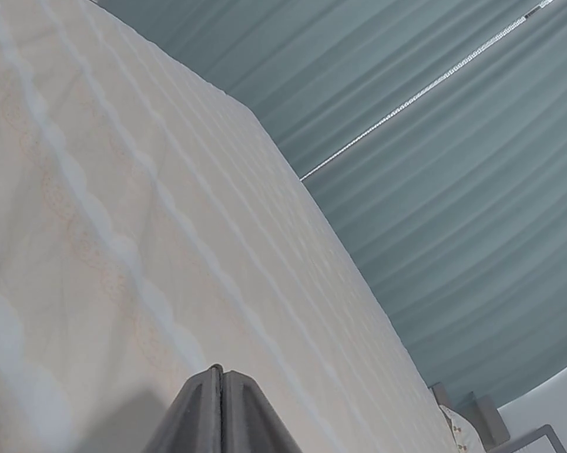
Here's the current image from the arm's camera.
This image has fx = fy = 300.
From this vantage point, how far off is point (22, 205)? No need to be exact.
I'd say 0.1 m.

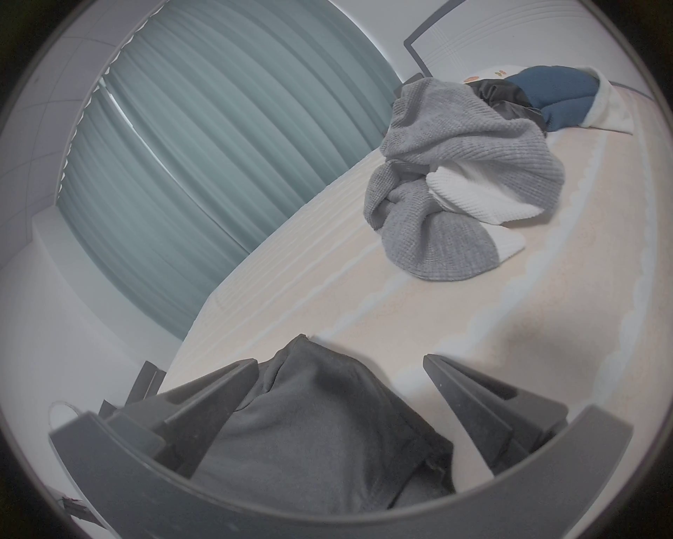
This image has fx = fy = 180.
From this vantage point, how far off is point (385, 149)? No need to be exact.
I'd say 0.2 m.

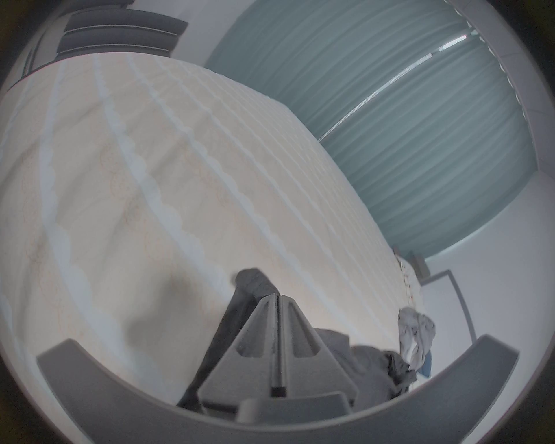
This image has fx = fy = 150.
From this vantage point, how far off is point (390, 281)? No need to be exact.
I'd say 0.5 m.

